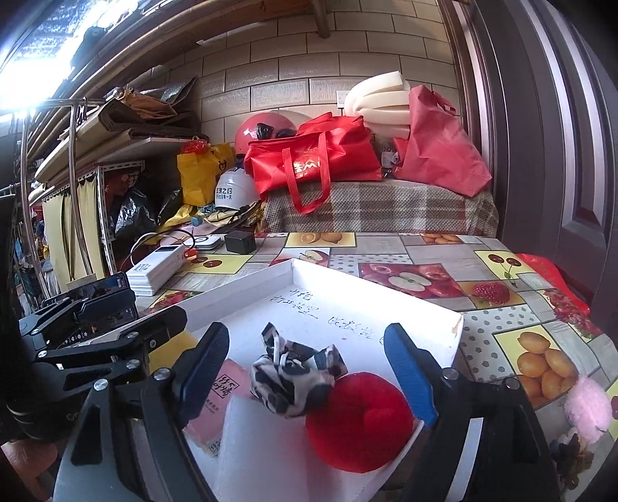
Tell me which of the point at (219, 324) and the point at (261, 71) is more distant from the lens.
point at (261, 71)
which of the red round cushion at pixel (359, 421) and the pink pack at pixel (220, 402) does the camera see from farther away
pink pack
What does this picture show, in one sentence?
It shows a gripper's dark fingers reaching over a white box of soft items on a fruit-patterned table, with bags and helmets piled behind.
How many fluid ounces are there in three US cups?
Three US cups are 24 US fluid ounces.
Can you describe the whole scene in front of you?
An open white box sits on a table with a fruit-patterned cover, holding a round red plush item, a crumpled black-and-white cloth and a pink packet. Behind it are red bags, helmets and a yellow bag against a brick-patterned wall. There is a cluttered shelf on the left and a dark panelled door on the right.
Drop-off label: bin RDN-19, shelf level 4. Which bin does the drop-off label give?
The label gives bin RDN-19.
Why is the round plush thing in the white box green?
It isn't green; the round plush thing in the box is red.
